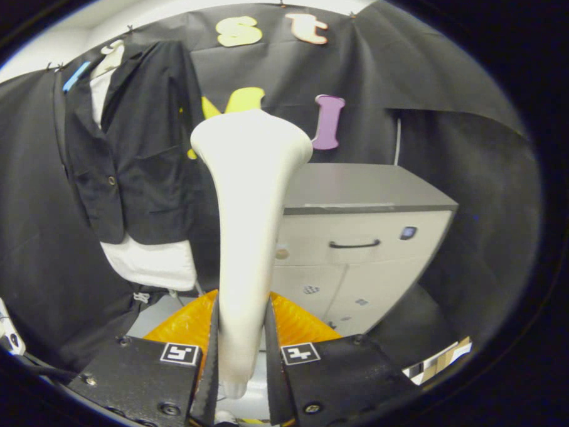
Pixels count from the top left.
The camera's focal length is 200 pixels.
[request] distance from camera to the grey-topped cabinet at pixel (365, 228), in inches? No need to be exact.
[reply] 14 inches
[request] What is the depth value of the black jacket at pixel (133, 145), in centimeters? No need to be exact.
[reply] 31 centimeters
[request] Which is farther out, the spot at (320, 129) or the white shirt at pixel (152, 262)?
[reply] the spot at (320, 129)
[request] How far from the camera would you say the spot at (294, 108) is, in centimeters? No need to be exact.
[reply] 70 centimeters
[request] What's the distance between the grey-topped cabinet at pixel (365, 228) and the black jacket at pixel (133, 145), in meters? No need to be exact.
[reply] 0.51 meters
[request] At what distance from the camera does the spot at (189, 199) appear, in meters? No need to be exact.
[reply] 0.40 meters
